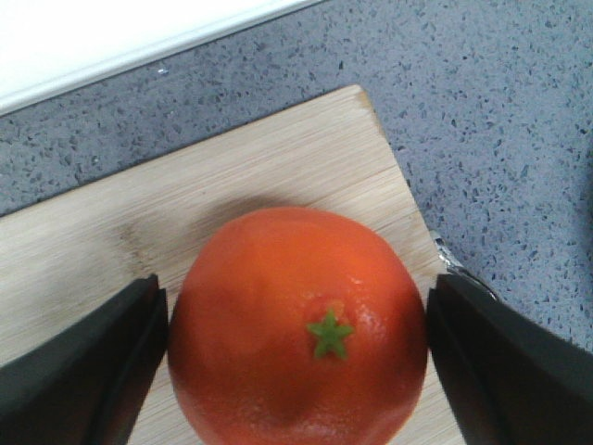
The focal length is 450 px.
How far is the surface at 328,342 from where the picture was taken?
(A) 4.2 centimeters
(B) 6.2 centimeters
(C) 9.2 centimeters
C
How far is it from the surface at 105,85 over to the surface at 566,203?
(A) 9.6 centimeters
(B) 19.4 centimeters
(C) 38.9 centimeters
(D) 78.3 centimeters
B
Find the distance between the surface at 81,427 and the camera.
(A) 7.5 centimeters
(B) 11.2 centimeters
A
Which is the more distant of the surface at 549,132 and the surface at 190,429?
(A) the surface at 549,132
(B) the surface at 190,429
A
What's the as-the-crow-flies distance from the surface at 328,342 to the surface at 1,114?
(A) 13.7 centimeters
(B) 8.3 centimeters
A
